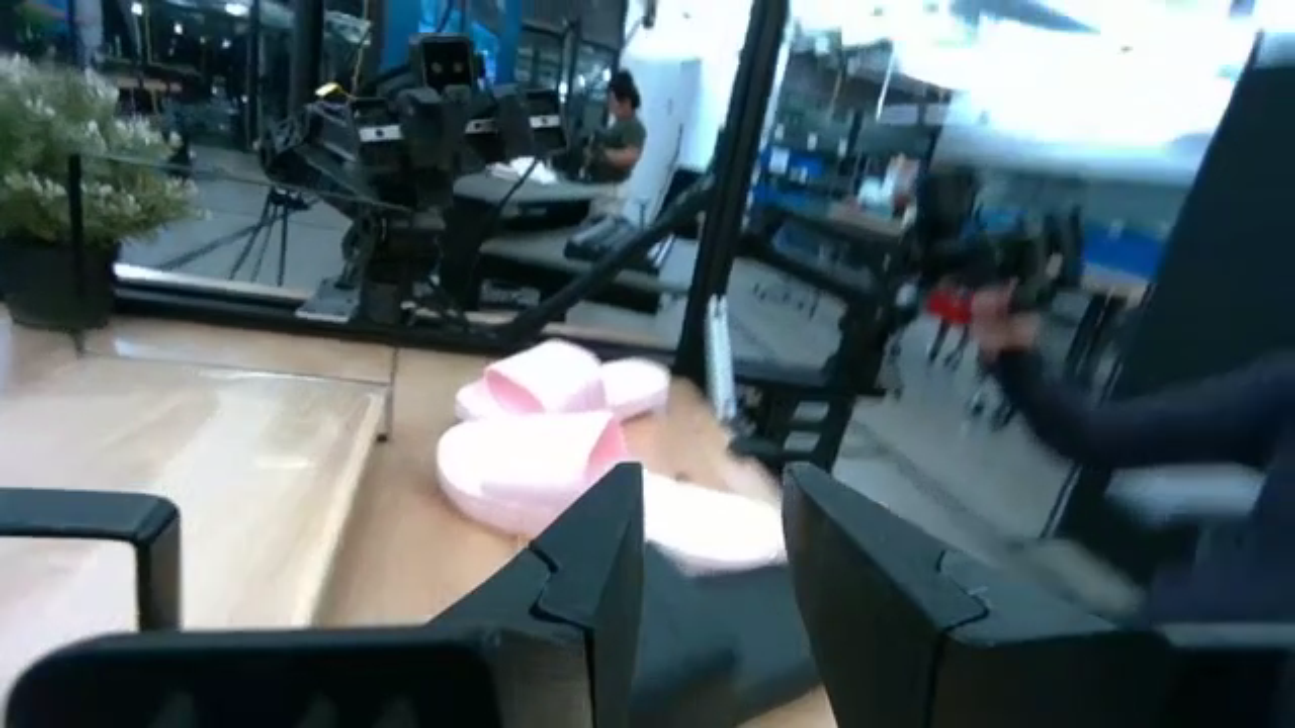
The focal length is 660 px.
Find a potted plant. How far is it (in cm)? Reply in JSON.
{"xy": [61, 122], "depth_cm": 50.6}
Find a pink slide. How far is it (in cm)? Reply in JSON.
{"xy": [551, 381], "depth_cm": 55.9}
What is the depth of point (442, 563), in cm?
37.2
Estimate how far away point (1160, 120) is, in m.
3.098
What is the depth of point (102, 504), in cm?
10.1
